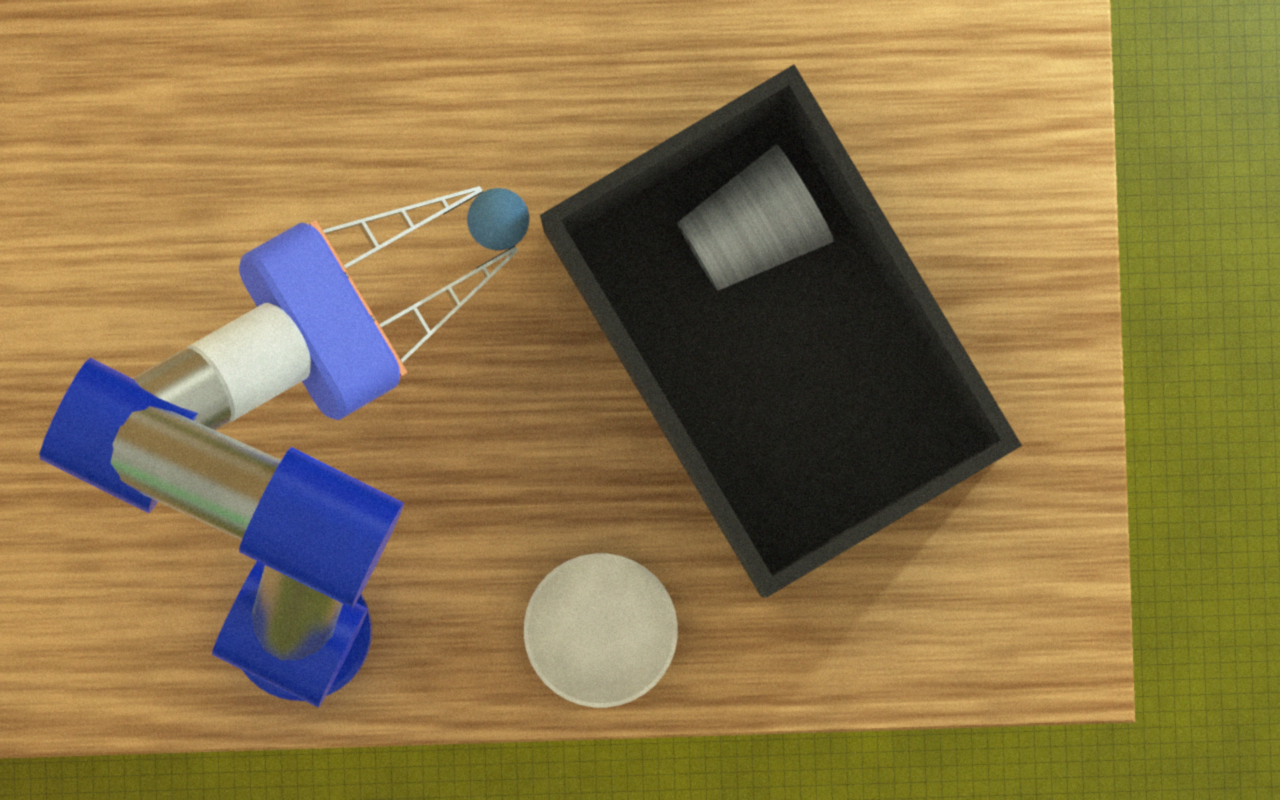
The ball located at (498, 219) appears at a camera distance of 3.59 m.
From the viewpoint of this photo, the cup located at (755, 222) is 3.65 m away.
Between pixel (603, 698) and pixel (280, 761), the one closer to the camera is pixel (603, 698).
